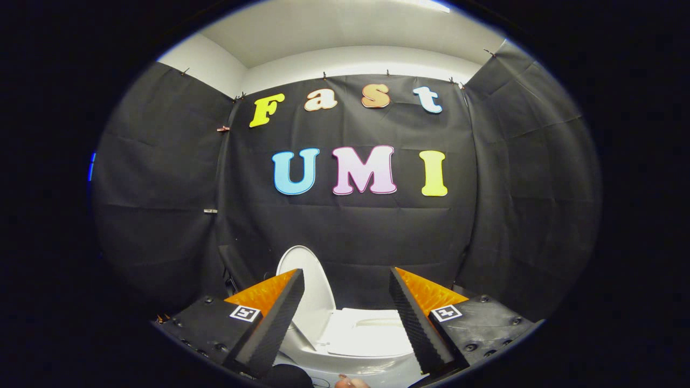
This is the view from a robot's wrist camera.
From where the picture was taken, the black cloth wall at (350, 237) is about 95cm away.
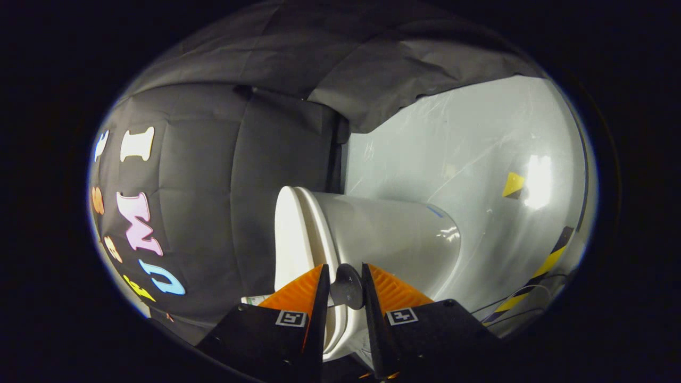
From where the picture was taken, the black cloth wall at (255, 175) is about 60cm away.
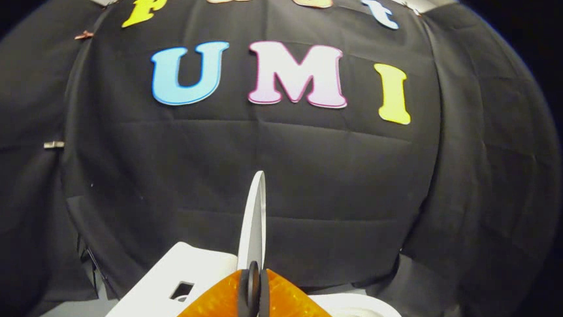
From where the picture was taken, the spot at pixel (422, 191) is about 83cm away.
